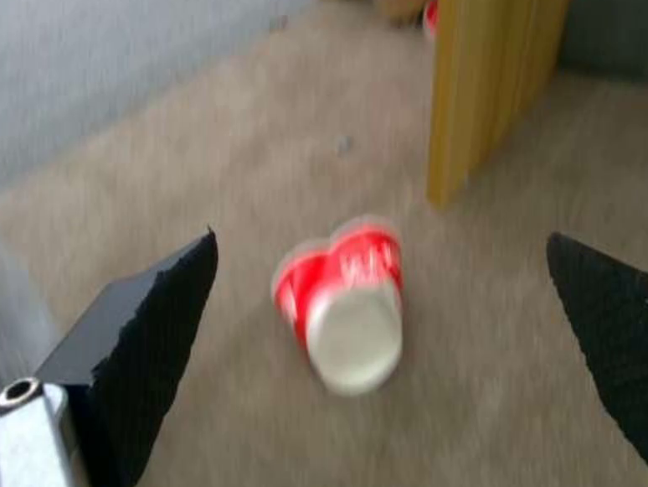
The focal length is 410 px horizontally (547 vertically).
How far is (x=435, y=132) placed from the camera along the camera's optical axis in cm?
48.4

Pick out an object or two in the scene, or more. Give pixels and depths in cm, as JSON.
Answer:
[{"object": "cup", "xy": [346, 318], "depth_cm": 36.6}]

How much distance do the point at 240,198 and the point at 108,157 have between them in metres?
0.265

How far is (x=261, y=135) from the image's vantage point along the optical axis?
0.682 meters

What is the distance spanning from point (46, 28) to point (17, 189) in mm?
597

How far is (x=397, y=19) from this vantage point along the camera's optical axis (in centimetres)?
87.3

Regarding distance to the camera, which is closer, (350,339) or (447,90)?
(350,339)

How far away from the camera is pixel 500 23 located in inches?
18.97

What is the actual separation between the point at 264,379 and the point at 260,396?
0.016 m

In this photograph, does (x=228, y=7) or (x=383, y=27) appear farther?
(x=228, y=7)

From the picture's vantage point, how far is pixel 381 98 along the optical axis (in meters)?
0.713

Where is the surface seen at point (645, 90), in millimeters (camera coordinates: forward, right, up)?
(634, 535, 192)

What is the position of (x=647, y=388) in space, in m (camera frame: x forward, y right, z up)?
(0.081, 0.070, -0.023)

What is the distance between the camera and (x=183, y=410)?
40.7cm

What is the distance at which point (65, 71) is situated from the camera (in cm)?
92.1

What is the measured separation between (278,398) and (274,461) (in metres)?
0.048

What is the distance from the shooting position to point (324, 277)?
1.277 feet

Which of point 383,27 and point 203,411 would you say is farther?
point 383,27
